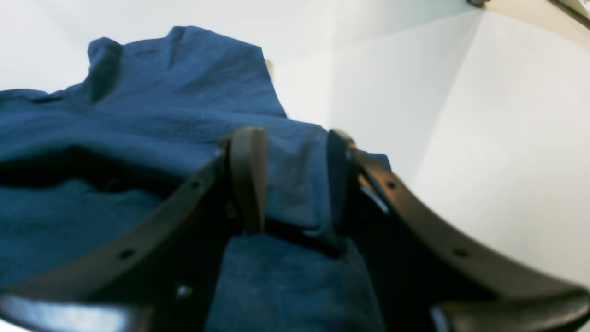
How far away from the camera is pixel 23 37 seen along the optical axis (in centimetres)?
24.7

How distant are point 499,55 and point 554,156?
4.65 inches

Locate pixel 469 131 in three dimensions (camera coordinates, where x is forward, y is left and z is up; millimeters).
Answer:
(227, -157, 32)

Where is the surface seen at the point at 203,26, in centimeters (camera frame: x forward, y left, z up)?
(26.2, 9.6, 14.6)

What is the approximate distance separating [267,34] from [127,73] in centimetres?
13.8

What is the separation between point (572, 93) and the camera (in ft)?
0.830

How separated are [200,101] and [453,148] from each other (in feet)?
0.737

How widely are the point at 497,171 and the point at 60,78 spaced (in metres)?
0.400

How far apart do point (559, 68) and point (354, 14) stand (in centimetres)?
22.8

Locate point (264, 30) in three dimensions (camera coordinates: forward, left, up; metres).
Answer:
(0.263, 0.033, 0.141)

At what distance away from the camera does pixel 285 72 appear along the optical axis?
0.242m

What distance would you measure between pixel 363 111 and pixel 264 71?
3.91 inches

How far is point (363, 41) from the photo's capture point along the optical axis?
0.856ft

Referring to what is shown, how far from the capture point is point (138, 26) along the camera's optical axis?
26.0 centimetres

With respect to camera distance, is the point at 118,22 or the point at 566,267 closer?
the point at 566,267

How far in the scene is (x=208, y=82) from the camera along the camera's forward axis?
226 millimetres

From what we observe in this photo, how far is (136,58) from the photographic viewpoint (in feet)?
0.773

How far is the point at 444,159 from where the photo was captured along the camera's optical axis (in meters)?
0.215

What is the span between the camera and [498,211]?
0.202 m

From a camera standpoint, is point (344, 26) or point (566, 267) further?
point (344, 26)
